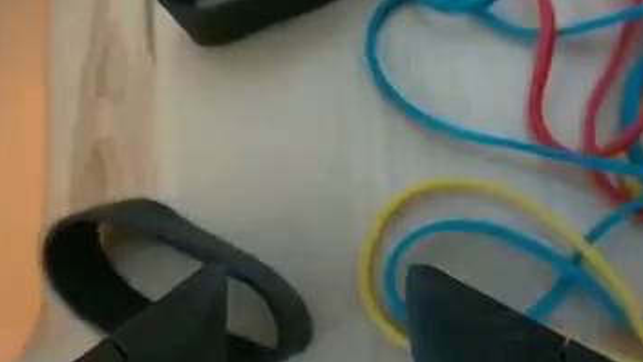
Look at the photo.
> please estimate depth for the point at (242, 158)
131 millimeters
> Please compare the point at (397, 44) and the point at (216, 361) and say which is nearer to the camera.
the point at (216, 361)
> Camera distance of the point at (143, 143)?
135 millimeters
> How far does the point at (642, 22) lie from the point of view of this shot?
121 millimeters
> distance from camera to the point at (189, 238)?
120 millimeters
> Is the point at (444, 181) nearer than 260 millimeters to the camera or not?
yes
